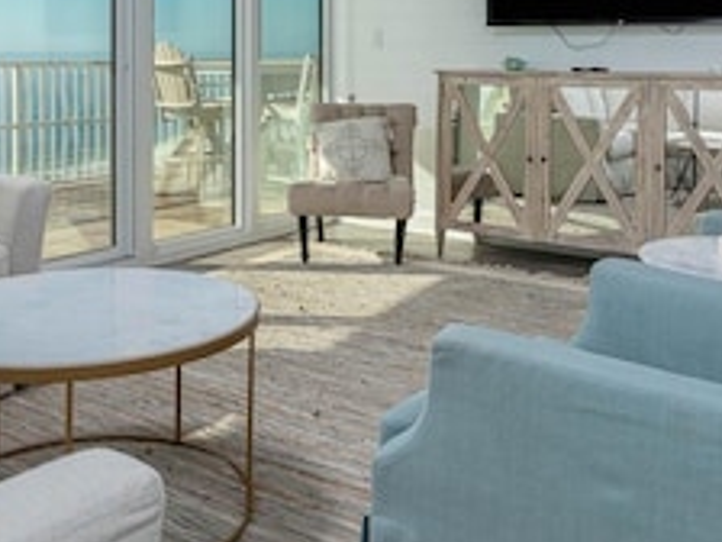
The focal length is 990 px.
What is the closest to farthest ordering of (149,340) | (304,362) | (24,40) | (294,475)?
(149,340) → (294,475) → (304,362) → (24,40)

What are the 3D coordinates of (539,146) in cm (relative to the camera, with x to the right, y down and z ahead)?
(89, -64, 493)

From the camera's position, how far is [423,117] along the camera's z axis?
5884mm

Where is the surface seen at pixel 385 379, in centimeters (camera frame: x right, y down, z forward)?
(8, 35, 339)

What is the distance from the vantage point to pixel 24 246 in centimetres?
325

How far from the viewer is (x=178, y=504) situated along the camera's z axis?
8.07 feet

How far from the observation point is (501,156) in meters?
5.08

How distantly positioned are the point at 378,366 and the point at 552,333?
81cm

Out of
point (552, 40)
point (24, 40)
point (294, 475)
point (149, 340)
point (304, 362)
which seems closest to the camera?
point (149, 340)

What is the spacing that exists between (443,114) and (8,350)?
3.44 m

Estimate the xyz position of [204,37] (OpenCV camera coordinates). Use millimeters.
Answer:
(-860, -1287, 5262)

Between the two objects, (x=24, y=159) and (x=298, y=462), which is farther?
(x=24, y=159)

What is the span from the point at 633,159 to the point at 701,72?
61 centimetres

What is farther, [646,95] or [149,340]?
[646,95]

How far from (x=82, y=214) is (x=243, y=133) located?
1122 mm

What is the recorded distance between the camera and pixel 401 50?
5.92 m

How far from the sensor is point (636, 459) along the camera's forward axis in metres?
1.40

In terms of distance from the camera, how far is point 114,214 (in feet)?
16.1

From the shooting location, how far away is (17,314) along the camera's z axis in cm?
234

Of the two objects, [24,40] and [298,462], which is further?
[24,40]

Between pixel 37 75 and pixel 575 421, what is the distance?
12.3 ft

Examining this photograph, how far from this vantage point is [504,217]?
17.4ft

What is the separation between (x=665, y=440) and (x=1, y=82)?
3769 millimetres
